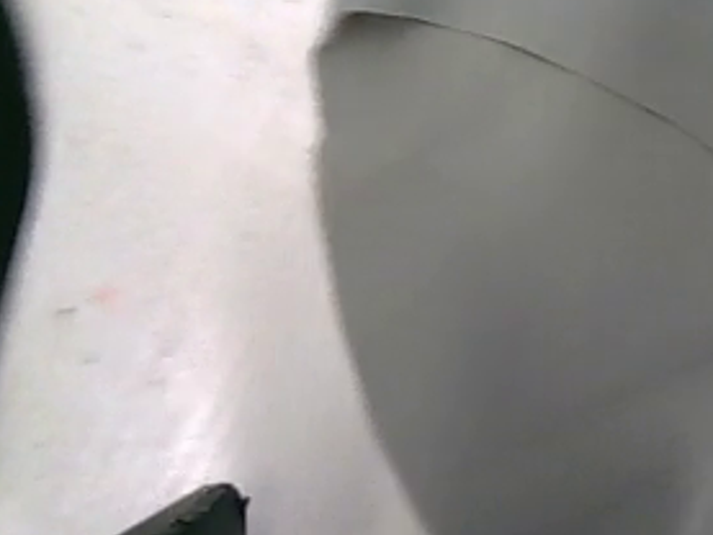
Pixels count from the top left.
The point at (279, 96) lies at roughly 0.176 metres from the camera.
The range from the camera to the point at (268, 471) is 0.178 metres.
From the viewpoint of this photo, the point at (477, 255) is 0.173 metres away.
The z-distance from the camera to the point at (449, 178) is 0.173 metres.
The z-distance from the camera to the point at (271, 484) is 0.178 metres.
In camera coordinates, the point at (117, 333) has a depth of 0.181 metres.
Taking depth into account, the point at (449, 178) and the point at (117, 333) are 0.062 metres apart.
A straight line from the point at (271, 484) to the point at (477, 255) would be 0.053 metres long.
